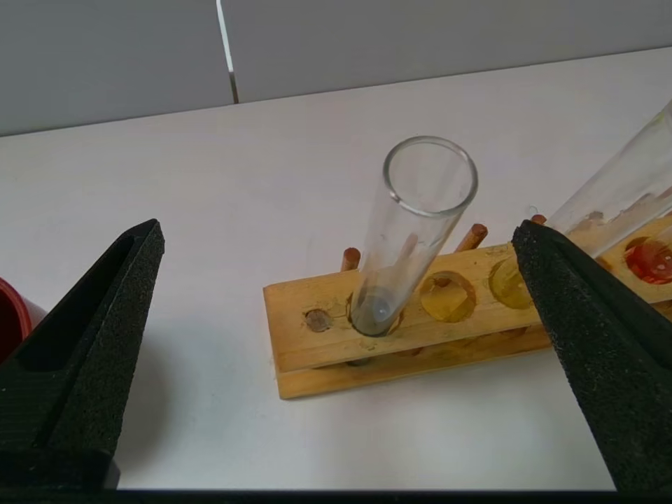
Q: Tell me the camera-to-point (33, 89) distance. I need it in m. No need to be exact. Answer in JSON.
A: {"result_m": 0.29}
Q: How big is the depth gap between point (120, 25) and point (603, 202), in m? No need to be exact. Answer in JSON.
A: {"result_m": 0.14}
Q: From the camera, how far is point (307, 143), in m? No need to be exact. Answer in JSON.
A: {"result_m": 0.33}
